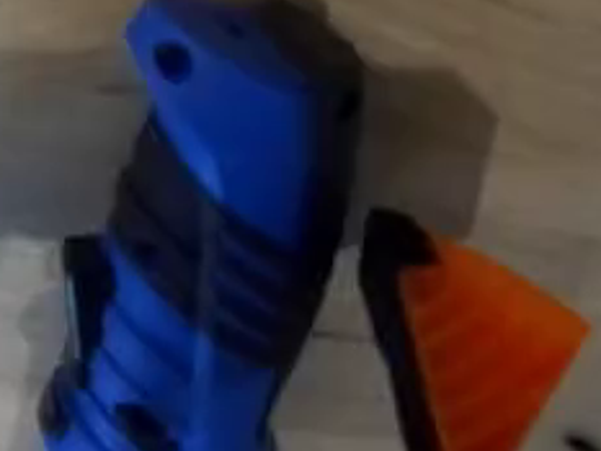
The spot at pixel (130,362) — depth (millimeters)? 193
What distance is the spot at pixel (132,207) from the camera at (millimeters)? 181
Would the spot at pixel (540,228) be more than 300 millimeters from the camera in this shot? No
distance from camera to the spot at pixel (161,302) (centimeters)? 18.4
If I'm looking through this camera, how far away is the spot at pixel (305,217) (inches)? 7.0
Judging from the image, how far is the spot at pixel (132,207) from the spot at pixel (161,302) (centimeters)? 2.0
